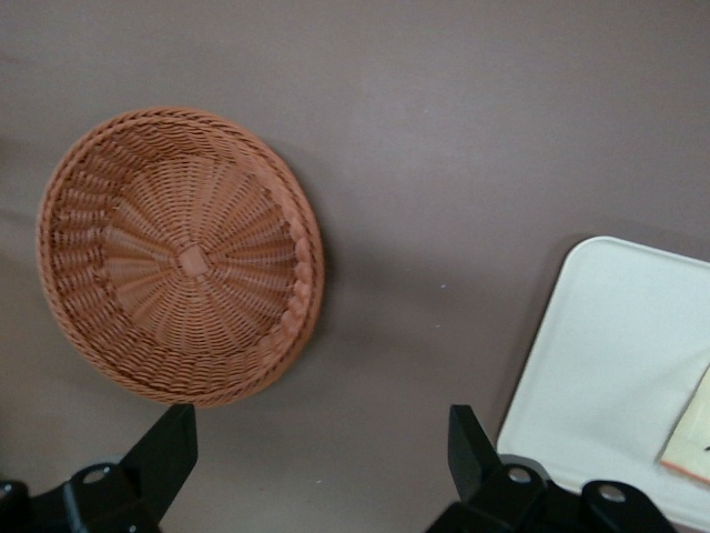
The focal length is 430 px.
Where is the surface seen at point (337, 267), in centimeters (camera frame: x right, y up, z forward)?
(-2.1, 0.6, 44.8)

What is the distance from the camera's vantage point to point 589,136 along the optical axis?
39.6 centimetres

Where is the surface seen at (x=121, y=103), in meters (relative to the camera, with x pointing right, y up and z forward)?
(-0.246, 0.175, 0.444)

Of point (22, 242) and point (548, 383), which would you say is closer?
point (548, 383)

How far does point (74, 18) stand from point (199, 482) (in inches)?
20.87

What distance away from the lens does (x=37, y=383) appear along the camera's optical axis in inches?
20.74

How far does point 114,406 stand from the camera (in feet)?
1.70

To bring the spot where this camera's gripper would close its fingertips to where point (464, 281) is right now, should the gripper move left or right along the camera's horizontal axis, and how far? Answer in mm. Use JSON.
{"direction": "right", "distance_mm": 120}

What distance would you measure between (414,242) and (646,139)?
0.755 ft

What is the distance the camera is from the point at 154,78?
43.5 centimetres

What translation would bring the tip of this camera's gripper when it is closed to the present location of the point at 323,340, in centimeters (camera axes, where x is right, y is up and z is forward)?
(-2.5, -2.1, 30.3)

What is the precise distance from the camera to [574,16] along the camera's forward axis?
1.242 feet

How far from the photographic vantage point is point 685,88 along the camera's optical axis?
0.38 metres

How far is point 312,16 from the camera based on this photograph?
40.5 cm

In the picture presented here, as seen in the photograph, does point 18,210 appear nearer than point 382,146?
No

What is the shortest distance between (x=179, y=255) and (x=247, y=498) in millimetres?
304

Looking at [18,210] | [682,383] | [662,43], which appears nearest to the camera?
[662,43]

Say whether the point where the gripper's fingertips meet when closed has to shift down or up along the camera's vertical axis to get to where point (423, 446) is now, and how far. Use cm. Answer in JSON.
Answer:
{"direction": "down", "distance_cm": 14.2}

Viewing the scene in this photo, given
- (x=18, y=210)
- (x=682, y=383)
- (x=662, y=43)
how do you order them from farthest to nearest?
(x=18, y=210), (x=682, y=383), (x=662, y=43)

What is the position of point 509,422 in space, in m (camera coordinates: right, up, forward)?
(0.162, -0.160, 0.457)

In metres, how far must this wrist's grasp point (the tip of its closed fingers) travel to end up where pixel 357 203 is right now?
0.30

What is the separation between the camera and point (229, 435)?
0.51 m

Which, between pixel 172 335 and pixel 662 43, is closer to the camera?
pixel 662 43

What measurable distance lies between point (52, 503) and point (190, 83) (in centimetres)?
42.2

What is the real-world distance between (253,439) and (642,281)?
1.471ft

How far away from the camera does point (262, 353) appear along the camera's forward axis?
1.473 feet

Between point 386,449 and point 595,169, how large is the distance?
361 millimetres
